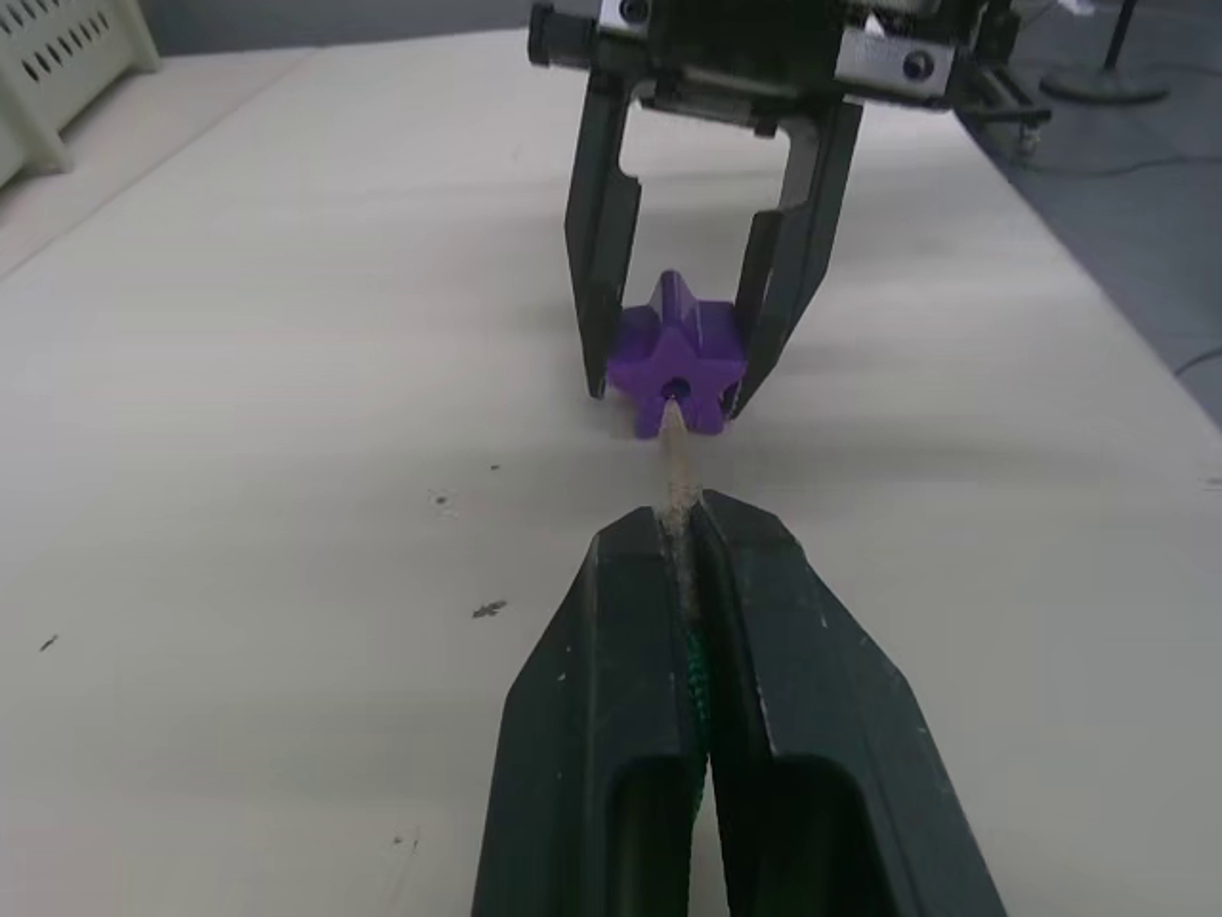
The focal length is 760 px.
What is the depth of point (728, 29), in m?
0.143
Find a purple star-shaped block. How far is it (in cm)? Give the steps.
Pixel: (676, 348)
Edges: (617, 338), (733, 383)
Size in the image = √((733 − 617)² + (383 − 338)²) = 124 px
Actual size ≈ 2.8 cm
Distance from the camera = focal length × actual size / size in the image = 760 × 2.8 / 124 = 17.2 cm
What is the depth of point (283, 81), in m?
0.487
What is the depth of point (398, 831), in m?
0.121
